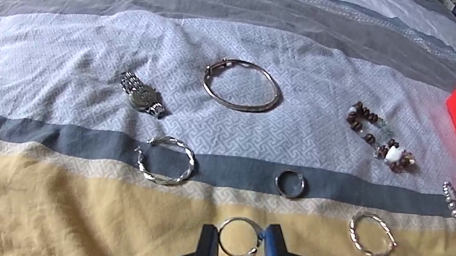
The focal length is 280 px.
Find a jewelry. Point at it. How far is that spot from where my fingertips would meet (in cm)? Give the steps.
Where the fingertips would meet: at (242, 232), depth ≈ 13.1 cm
Jewelry: at (214, 68), depth ≈ 25.2 cm
Ahead = object depth - fingertip depth = 25.2 - 13.1 = 12.1 cm
Right of the fingertips ≈ -2.6 cm
Down from the fingertips ≈ -11.9 cm
Distance = √(ahead² + right² + down²) = √(12.1² + (-2.6)² + (-11.9)²) = 17.2 cm
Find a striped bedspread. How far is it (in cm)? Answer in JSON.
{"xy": [18, 205], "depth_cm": 14.2}
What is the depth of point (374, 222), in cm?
19.2
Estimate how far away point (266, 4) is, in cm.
35.7
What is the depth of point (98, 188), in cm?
16.7
